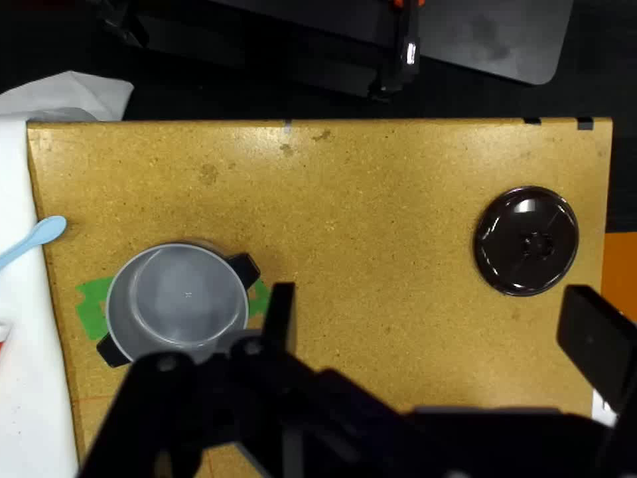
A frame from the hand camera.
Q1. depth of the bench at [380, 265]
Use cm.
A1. 52.3

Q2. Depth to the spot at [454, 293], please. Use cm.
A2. 53.7

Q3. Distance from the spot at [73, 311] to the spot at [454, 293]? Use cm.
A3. 39.8

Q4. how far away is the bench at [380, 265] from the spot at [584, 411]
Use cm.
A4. 31.8

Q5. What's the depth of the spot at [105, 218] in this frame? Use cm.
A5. 48.6

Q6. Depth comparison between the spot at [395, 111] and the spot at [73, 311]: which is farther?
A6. spot at [395, 111]

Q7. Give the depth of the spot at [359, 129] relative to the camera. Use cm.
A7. 49.7

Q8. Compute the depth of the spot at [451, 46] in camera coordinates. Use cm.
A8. 49.5

